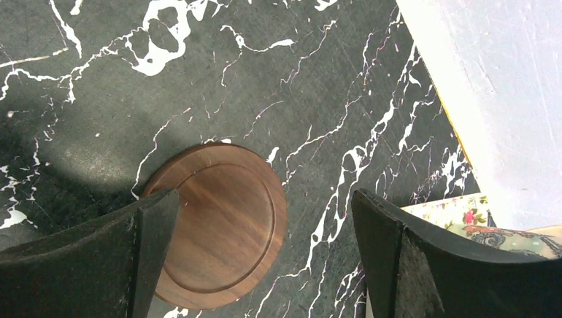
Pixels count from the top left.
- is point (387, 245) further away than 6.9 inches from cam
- No.
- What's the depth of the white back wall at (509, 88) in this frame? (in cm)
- 30.2 centimetres.
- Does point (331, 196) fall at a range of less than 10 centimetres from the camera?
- No.
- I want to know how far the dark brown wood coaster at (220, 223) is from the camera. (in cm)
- 16.8 centimetres.
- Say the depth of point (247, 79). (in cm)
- 18.2 centimetres.
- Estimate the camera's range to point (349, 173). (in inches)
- 9.5 inches.
